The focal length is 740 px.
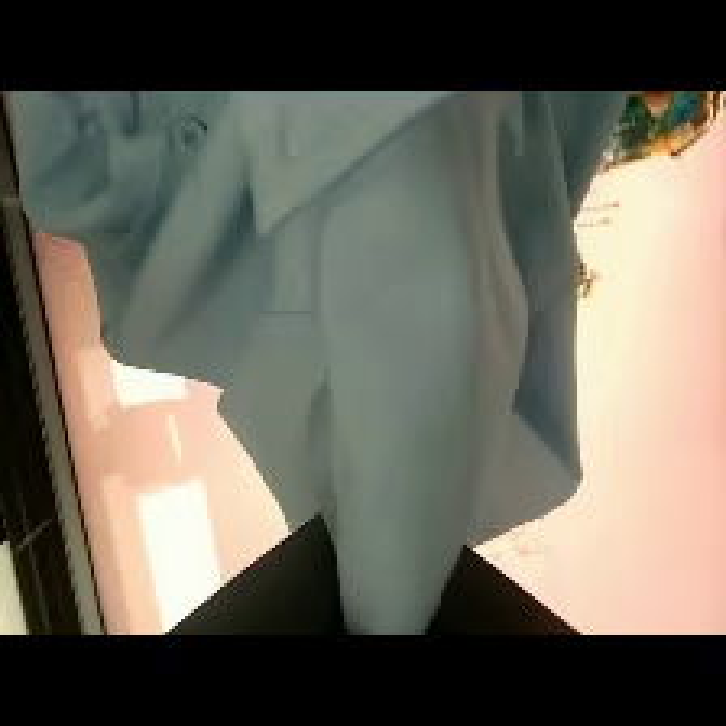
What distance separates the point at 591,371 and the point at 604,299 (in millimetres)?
39

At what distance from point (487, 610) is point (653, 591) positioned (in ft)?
1.204

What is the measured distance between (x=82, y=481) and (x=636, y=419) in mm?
320

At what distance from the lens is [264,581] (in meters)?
0.118

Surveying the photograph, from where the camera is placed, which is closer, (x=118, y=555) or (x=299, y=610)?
(x=299, y=610)

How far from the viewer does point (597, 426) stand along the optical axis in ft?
1.342

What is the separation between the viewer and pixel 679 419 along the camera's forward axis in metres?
0.404

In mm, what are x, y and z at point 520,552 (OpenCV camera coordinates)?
(118, 86, 430)

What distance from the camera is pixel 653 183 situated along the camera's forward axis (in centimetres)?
38.3

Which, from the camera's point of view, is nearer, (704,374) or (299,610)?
(299,610)

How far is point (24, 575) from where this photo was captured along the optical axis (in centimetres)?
45.5

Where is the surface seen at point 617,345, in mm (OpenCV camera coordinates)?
(161, -31, 398)

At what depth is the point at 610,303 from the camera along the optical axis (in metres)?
0.394

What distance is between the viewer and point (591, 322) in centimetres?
39.8

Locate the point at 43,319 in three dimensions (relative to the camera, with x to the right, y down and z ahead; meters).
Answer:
(-0.157, -0.049, 0.429)

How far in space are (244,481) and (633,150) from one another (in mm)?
273

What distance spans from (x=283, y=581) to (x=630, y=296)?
1.098ft

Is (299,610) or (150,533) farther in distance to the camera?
(150,533)

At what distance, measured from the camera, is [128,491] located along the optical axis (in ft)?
1.456

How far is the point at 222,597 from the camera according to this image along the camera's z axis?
0.368ft

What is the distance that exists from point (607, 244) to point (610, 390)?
7.8 cm
